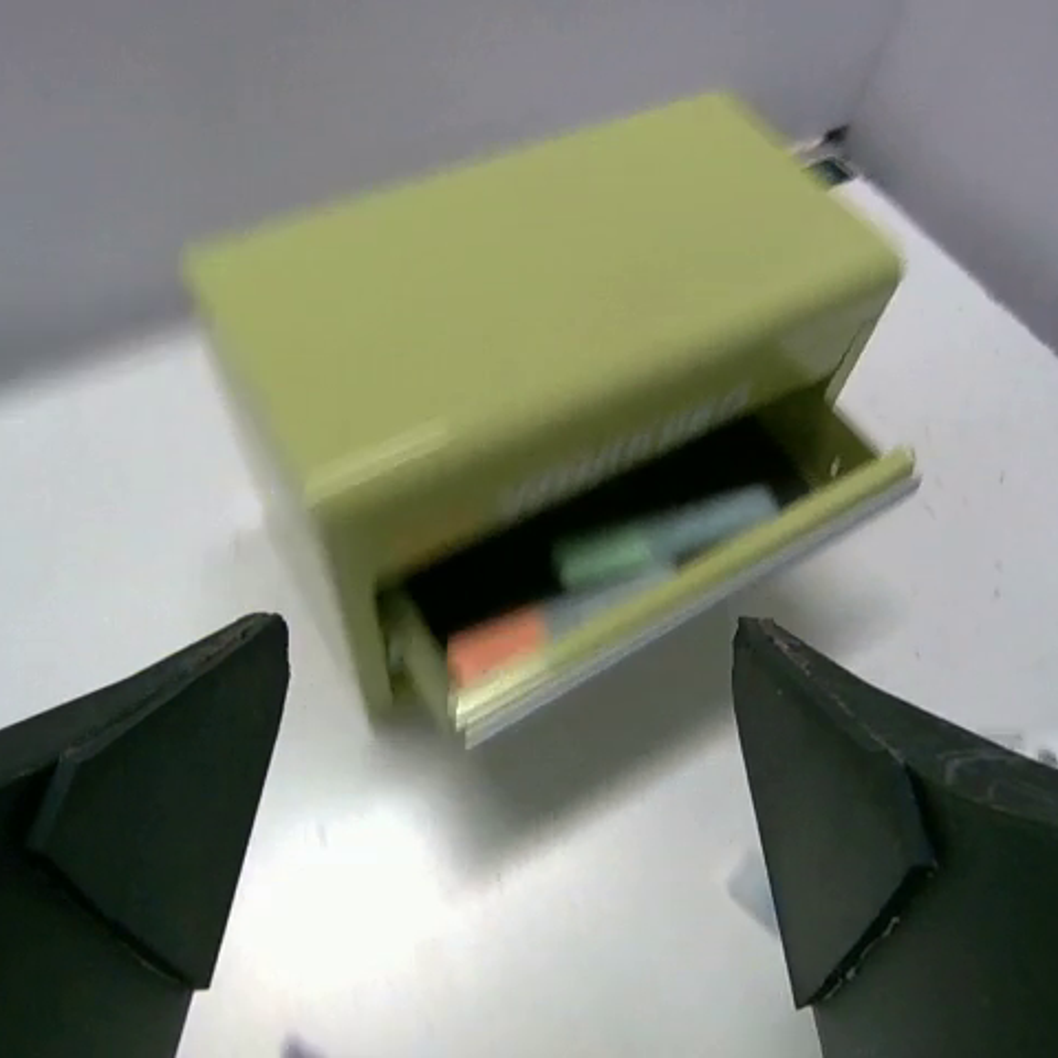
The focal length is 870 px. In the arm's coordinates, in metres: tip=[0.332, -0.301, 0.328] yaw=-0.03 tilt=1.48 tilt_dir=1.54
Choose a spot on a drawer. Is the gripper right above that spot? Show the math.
Drawer: pixel (796, 446)
Going straight down, the gripper lands at: (480, 943)
Offset right in the picture ~ 0.154 m
Offset up in the picture ~ 0.228 m
Picture right, in the arm's axes = (cos(yaw), sin(yaw)) = (cos(-0.03), sin(-0.03)) = (1.000, -0.030)
Picture up, in the arm's axes = (-sin(yaw), cos(yaw)) = (0.030, 1.000)
Move = offset right * picture right + offset up * picture up = 0.154 * (1.000, -0.030) + 0.228 * (0.030, 1.000) = (0.161, 0.223) m
Target = tip + move = (0.332, -0.301) + (0.161, 0.223) = (0.493, -0.078) m
Distance to move = sqrt(0.161**2 + 0.223**2) = 0.275 m
Lined up (within 0.02 m)? 0.275 >= 0.02, so no
